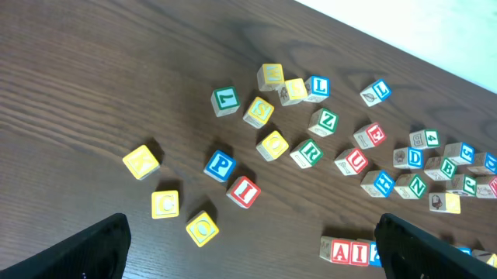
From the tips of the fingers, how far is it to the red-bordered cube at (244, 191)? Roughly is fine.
227 mm.
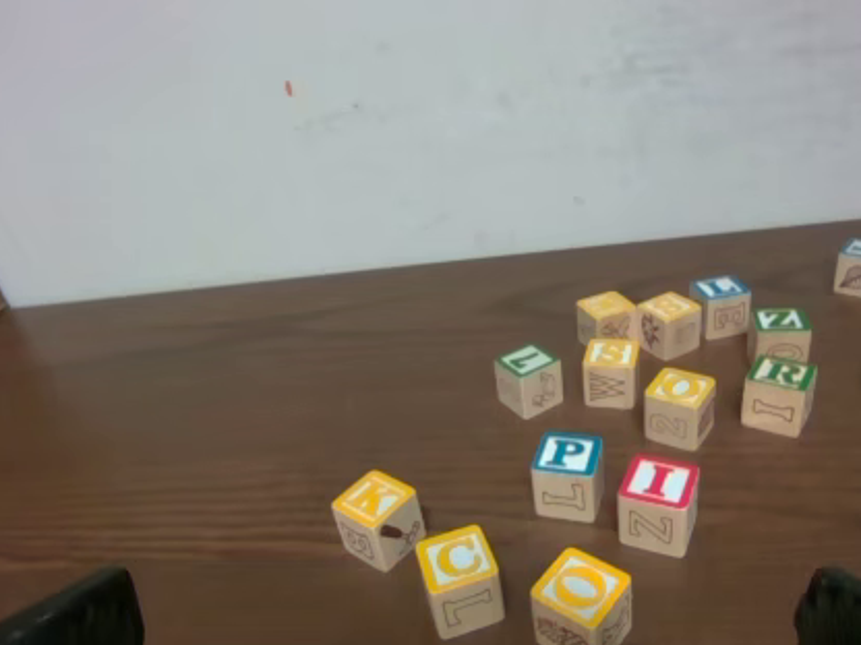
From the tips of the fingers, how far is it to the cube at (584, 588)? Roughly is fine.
176 mm.
